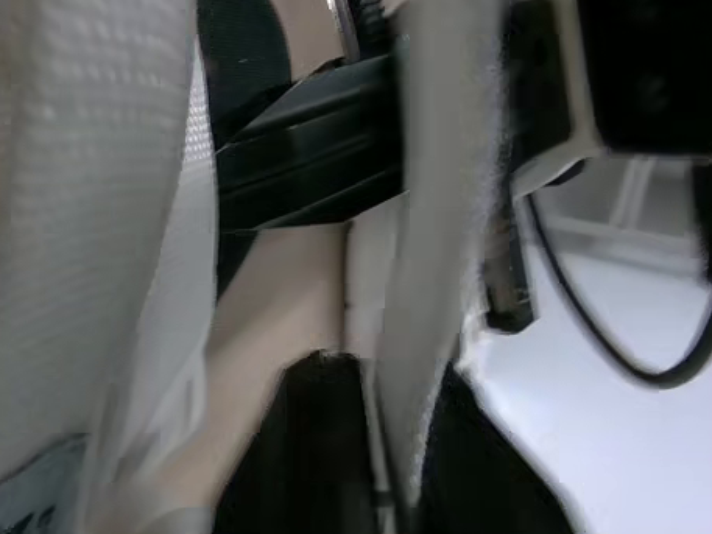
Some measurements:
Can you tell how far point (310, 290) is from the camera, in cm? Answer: Point (310, 290) sits about 27.7 centimetres away.
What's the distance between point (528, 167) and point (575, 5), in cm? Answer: Estimated: 3.4 centimetres.
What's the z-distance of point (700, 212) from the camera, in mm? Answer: The depth is 139 millimetres.
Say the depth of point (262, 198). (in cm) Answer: Somewhere near 10.9 centimetres.
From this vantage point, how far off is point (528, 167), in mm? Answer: I'd estimate 146 millimetres.
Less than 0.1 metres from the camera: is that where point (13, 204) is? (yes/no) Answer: Yes.
